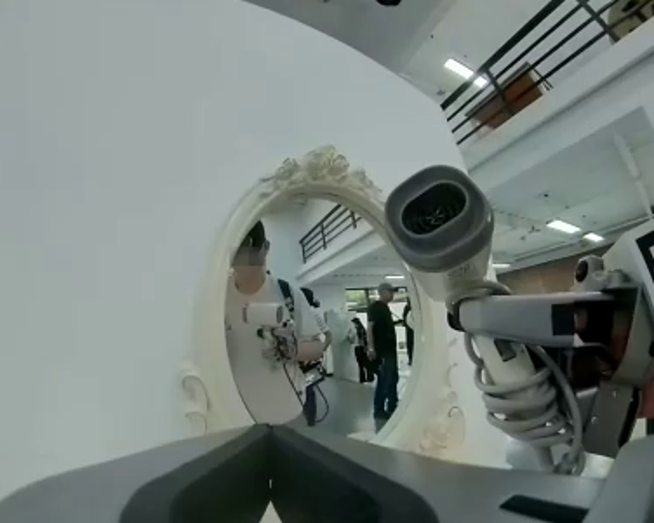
Query: Who is nearer to the camera, point (470, 113) or point (239, 388)? Answer in JSON.
Result: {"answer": "point (239, 388)"}
Query: Who is nearer to the camera, point (303, 132) or point (164, 247)? Answer in JSON.
Result: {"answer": "point (164, 247)"}
Query: Who is nearer to the camera, point (277, 124) or point (359, 73)? Answer in JSON.
Result: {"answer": "point (277, 124)"}
Query: From the camera, how far is point (141, 426)? Report lengths in centimetres. Answer in JSON.
Result: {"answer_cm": 30.0}
